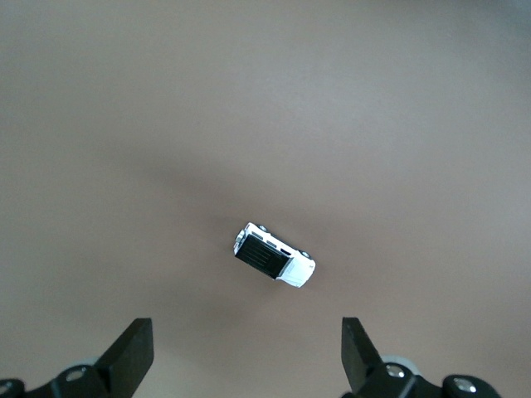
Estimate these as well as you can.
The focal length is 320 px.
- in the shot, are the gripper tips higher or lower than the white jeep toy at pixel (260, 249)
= lower
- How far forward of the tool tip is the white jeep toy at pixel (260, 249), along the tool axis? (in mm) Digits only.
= 299
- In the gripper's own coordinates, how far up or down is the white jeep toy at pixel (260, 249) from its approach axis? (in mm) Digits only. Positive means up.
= -31
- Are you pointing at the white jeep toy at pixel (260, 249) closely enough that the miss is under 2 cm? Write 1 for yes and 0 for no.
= 0
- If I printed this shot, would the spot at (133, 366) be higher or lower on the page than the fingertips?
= lower
